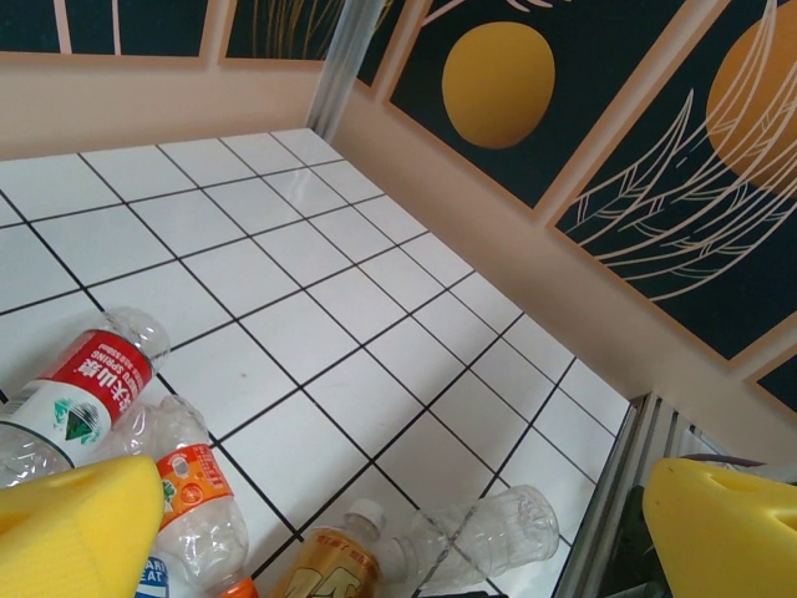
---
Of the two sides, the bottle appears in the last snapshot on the left.
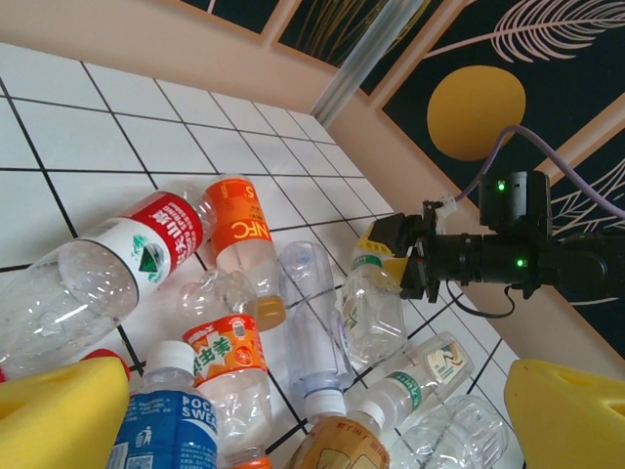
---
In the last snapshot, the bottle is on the left.
